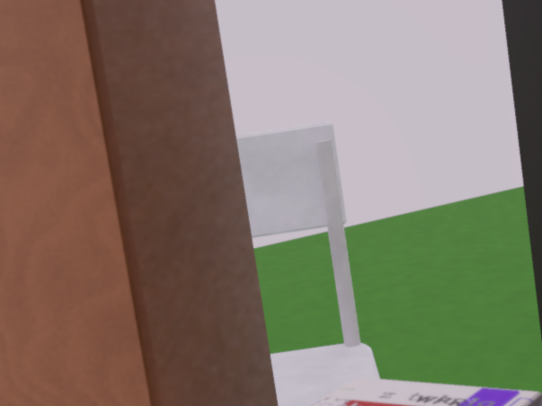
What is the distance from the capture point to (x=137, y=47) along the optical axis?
45.4cm

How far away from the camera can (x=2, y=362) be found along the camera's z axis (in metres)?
0.411

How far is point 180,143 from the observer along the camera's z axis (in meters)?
0.517

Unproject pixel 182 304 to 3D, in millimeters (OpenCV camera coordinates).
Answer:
(-37, 42, 472)

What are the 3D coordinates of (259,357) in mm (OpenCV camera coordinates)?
(-7, 93, 679)

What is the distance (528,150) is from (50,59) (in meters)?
0.698

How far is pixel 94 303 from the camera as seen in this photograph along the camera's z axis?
404 millimetres

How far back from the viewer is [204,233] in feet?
1.801

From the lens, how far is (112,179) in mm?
399

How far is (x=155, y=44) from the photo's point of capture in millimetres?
492

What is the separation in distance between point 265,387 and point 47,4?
358 millimetres

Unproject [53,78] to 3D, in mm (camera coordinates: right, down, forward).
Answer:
(-75, -43, 392)

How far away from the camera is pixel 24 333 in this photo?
0.408 meters

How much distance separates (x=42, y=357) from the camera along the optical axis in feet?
1.343
